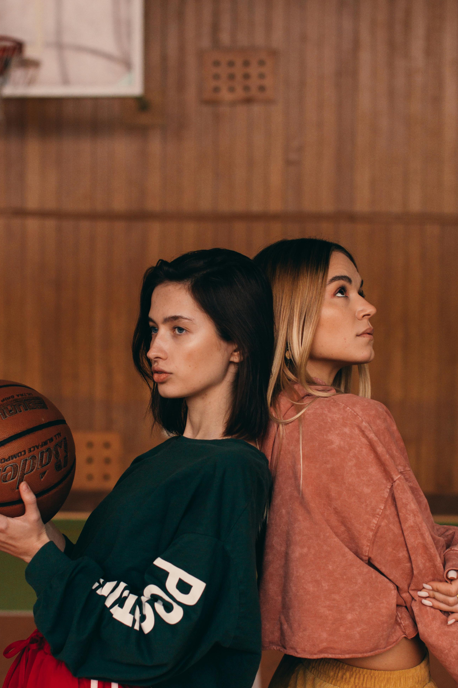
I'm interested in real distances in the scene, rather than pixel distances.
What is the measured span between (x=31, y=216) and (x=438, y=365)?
3713mm

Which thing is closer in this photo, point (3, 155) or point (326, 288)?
point (326, 288)

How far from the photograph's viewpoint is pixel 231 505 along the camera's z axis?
1.26m

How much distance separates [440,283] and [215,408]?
579 centimetres

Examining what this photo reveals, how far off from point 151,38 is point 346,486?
6299 mm

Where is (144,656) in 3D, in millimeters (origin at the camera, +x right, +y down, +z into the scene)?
(-130, 479, 1199)

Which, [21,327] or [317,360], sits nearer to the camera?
[317,360]

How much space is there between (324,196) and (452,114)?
1248 millimetres

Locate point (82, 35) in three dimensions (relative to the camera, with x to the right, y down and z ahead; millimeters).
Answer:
(-1106, -2308, 6155)

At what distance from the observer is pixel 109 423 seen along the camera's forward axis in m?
6.88

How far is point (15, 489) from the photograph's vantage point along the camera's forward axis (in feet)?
4.72

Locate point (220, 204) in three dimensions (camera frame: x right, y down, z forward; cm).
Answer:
(-7, -118, 688)

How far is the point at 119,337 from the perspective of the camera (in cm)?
692

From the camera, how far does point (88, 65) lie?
20.2ft

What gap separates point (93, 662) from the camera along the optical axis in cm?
123

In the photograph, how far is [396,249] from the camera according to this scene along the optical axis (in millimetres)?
6891

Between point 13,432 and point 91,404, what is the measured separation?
545 centimetres

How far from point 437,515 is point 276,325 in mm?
5602

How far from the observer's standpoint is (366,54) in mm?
6907

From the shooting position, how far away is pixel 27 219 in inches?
273
